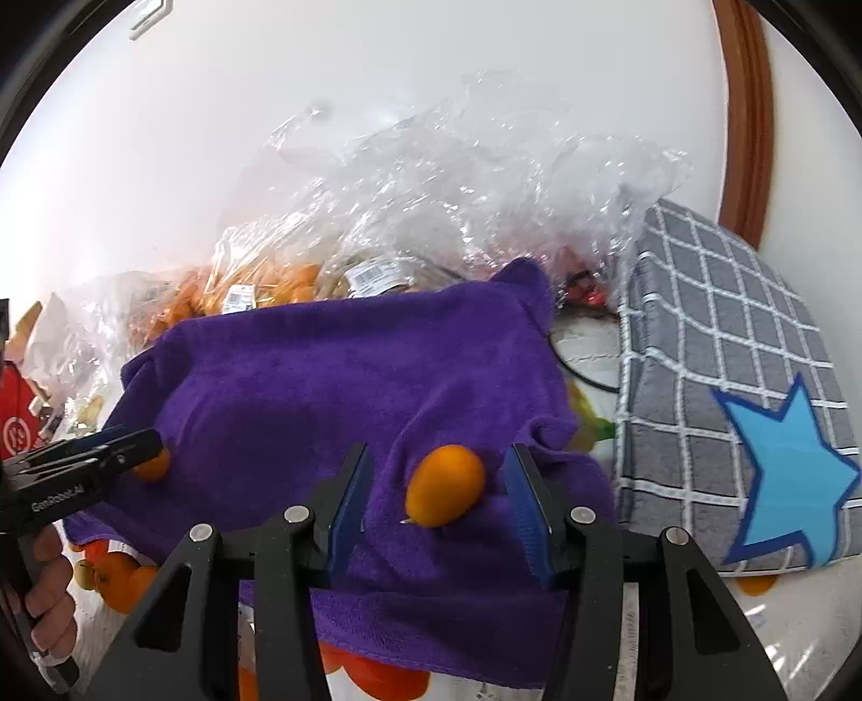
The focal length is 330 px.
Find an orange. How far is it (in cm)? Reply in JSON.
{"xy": [447, 483], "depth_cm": 13.8}
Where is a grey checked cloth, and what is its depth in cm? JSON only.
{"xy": [707, 315], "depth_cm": 18.4}
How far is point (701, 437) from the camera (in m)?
0.140
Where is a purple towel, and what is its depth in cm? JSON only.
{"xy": [258, 403], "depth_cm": 21.9}
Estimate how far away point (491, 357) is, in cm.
21.3
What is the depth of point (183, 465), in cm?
17.7
